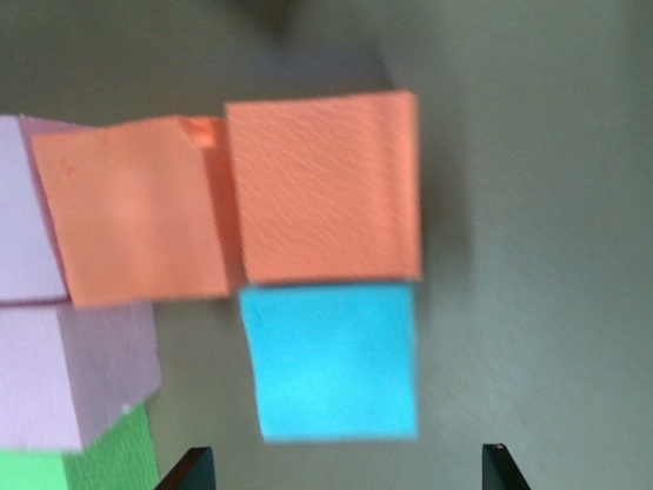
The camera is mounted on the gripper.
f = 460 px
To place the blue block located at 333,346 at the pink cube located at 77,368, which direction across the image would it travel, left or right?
Left.

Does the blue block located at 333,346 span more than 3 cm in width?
Yep.

